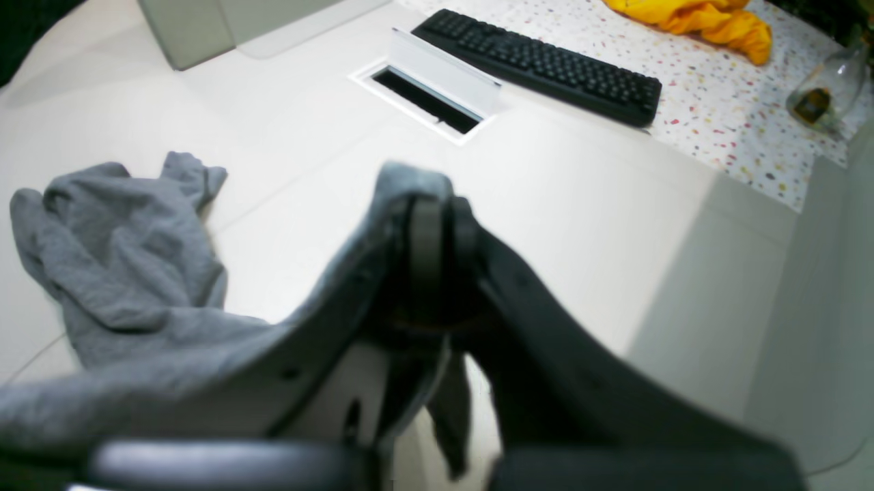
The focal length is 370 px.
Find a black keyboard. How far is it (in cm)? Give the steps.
Location: (596, 86)
Opposite edges: (417, 27), (656, 106)
Size in the image = √((656 − 417)² + (106 − 27)²) = 252 px
True size ≈ 42.3 cm
Depth = focal length × true size / size in the image = 370 × 42.3 / 252 = 62.1 cm
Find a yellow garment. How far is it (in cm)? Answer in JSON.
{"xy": [729, 26], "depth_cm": 70.4}
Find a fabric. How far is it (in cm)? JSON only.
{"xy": [119, 258], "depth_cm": 37.6}
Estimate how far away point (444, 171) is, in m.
0.500
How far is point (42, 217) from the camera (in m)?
0.387
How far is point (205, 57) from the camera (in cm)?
58.2
